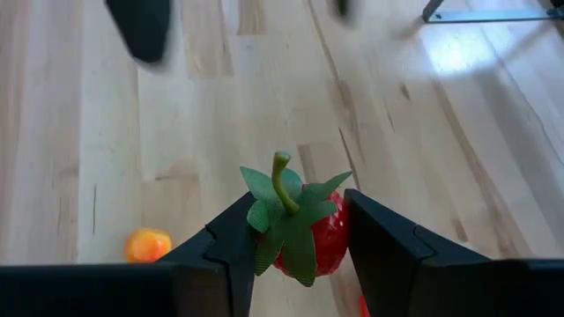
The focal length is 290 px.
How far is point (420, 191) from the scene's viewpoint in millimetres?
259

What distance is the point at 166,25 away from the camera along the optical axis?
0.09 meters

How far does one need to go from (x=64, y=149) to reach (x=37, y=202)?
0.04 meters

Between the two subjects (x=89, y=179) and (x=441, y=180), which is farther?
(x=441, y=180)

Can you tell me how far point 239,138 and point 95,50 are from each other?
15.9 centimetres

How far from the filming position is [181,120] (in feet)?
0.82

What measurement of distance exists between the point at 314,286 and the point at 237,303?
16.2 cm

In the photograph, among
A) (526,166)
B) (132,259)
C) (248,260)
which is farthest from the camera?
(526,166)

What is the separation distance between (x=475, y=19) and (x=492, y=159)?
0.631ft

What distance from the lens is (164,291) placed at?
0.04 m

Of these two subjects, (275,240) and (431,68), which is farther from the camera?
(431,68)

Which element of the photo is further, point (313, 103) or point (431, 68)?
point (431, 68)

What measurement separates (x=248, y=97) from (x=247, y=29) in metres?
0.08

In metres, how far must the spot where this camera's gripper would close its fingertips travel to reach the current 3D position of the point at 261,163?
0.14

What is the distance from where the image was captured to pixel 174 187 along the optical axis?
0.23 metres

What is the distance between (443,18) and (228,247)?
15.74 inches

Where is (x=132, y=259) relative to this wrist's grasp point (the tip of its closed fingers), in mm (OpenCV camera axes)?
(-106, 47, 74)

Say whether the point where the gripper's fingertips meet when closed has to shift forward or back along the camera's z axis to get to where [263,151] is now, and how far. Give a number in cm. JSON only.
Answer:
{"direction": "forward", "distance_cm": 14.2}

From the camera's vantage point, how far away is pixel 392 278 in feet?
0.23

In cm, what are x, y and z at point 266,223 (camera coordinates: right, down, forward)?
(-0.4, 2.0, 8.5)

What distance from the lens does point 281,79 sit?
0.28 meters

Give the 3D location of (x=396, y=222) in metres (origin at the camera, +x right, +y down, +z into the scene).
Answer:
(0.031, 0.018, 0.077)

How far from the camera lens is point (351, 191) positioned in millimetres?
103

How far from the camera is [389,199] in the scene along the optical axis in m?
0.25

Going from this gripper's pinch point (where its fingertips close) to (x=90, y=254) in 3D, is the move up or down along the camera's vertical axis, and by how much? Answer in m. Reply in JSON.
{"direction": "down", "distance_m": 0.051}

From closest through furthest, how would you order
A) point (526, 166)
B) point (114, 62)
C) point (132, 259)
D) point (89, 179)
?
point (132, 259)
point (89, 179)
point (114, 62)
point (526, 166)

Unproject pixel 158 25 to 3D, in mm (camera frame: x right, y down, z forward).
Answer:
(-36, -39, 84)
